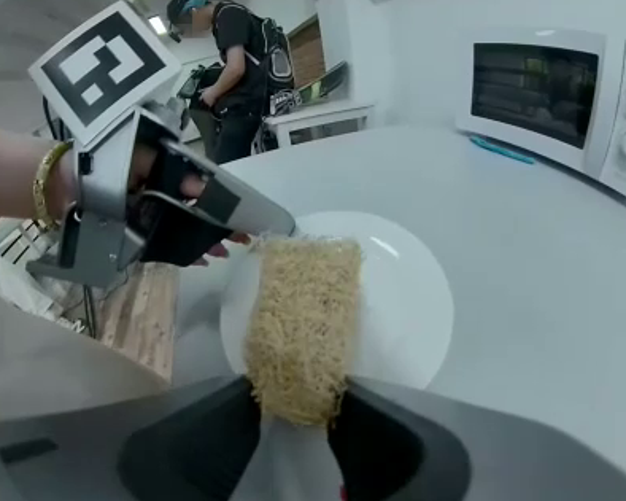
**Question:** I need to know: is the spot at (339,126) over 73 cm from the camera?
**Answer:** Yes

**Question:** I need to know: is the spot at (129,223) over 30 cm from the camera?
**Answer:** No

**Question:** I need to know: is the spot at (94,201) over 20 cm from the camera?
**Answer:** No

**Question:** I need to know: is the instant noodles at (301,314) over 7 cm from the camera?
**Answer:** Yes

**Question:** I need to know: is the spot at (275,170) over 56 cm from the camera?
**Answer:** No

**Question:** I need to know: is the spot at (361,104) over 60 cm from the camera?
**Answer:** Yes

